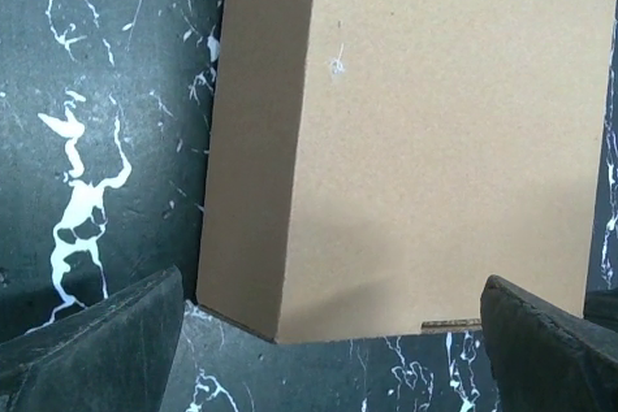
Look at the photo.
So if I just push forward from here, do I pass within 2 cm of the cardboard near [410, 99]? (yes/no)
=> no
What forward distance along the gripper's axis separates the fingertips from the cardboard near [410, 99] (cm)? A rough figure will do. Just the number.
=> 6
